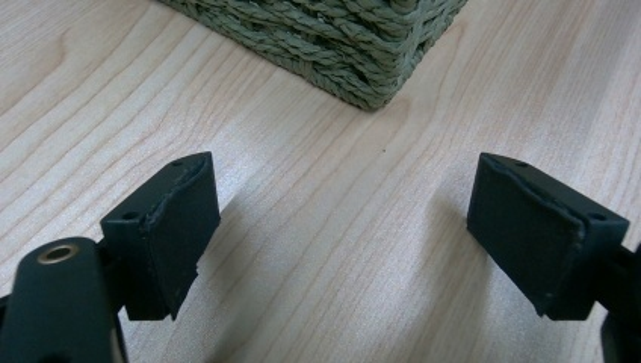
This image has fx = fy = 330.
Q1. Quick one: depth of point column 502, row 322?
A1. 3.5 inches.

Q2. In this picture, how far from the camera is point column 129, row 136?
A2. It's about 4.5 inches away.

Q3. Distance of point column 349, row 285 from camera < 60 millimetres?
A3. no

